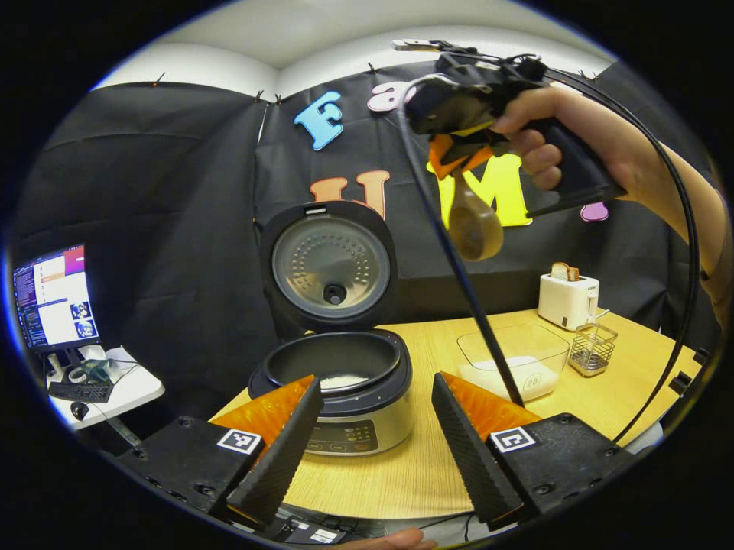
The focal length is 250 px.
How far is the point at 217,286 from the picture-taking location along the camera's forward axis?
794mm

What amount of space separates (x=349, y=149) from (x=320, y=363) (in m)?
0.832

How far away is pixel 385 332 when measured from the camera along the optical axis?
1.272ft

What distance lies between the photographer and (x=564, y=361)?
26.7cm

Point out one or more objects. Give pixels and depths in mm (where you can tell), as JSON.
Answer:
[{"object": "monitor", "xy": [54, 299]}, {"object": "rice cooker", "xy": [352, 397], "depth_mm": 217}, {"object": "wooden spoon", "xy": [475, 221]}, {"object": "white toaster", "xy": [566, 299], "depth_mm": 490}, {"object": "table", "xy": [414, 474]}, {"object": "black cable", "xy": [459, 267]}]

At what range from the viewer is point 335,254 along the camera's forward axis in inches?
14.29

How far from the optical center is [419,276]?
778mm

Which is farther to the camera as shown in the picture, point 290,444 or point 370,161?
point 370,161

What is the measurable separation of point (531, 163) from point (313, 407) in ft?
0.822

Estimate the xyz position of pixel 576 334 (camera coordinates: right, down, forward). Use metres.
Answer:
(0.405, 0.131, 0.326)

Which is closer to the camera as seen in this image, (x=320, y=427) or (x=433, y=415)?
(x=320, y=427)

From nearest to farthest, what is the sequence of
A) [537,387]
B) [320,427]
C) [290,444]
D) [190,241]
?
1. [290,444]
2. [320,427]
3. [537,387]
4. [190,241]

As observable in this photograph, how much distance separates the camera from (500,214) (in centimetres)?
66.0

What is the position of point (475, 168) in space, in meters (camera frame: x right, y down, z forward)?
(0.342, -0.392, 0.654)

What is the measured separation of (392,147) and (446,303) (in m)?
0.651

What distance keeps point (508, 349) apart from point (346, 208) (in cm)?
42.2

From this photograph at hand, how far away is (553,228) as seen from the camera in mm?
595

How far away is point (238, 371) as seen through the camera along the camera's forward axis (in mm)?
824
